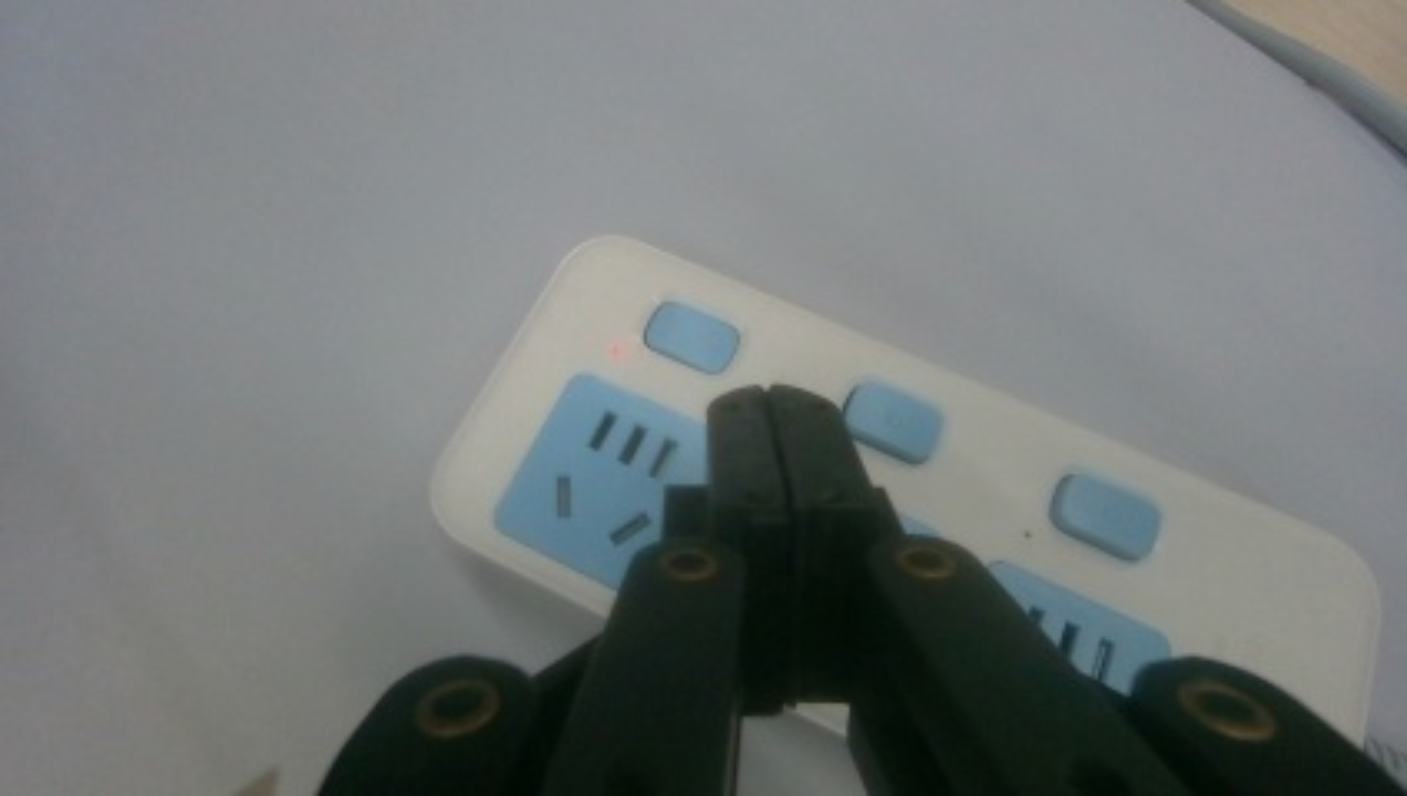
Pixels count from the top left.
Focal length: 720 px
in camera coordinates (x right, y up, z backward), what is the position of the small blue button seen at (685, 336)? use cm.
[-0.3, 1.2, -14.5]

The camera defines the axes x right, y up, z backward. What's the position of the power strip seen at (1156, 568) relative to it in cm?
[8.3, -3.1, -13.1]

